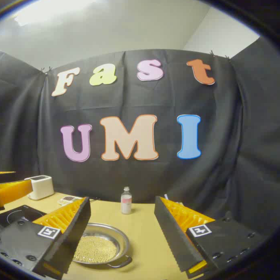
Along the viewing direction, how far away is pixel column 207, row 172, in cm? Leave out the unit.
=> 82.7
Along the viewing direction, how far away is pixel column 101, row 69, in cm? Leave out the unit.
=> 95.4
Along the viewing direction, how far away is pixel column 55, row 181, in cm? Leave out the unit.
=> 88.5
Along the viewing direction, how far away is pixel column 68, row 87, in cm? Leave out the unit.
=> 95.7
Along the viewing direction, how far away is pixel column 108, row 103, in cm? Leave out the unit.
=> 91.6
